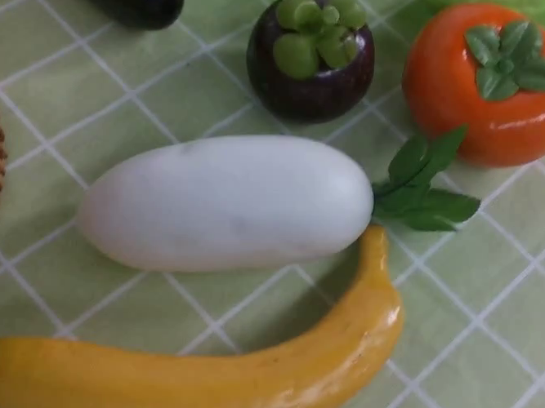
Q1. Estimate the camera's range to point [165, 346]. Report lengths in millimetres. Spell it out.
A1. Three hundred eighteen millimetres.

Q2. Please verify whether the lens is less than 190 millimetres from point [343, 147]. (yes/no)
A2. No.

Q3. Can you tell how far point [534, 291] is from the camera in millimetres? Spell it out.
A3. Three hundred fifty-four millimetres.

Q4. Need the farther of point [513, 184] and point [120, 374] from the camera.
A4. Point [513, 184].

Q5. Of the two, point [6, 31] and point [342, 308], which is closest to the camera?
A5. Point [342, 308].

